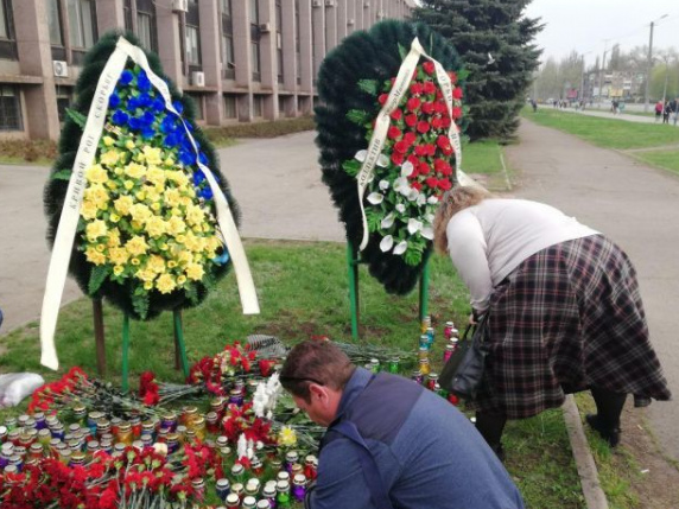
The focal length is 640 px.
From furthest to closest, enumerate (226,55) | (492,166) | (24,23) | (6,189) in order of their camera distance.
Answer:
(226,55), (24,23), (492,166), (6,189)

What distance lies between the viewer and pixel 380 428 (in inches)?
74.9

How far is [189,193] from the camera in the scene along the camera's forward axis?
399cm

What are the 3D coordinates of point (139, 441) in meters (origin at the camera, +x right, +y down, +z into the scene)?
(-1.05, 0.98, 3.30)

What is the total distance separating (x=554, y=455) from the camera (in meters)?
3.56

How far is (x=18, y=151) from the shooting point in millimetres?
17779

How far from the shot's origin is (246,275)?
4330mm

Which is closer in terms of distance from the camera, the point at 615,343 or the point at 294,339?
the point at 615,343

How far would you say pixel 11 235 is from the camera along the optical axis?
9.02m

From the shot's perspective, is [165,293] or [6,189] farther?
[6,189]

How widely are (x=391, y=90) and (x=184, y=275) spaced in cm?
195

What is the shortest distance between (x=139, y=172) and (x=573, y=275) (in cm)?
248

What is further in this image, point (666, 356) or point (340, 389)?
point (666, 356)

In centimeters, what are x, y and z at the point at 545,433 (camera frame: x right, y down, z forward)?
(121, 105, 376)

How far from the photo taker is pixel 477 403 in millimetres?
3313

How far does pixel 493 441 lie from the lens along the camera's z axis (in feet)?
11.0

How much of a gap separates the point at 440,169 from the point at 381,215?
57 centimetres

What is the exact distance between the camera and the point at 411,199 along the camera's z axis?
15.6ft

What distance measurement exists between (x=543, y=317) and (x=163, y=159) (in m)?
2.41

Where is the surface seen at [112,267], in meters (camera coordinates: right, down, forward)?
(-1.39, 0.08, 3.89)

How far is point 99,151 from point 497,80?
70.0 feet

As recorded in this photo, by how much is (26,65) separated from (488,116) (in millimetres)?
15927

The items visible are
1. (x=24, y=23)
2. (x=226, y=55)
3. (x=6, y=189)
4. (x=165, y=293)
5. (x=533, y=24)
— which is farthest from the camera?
(x=226, y=55)
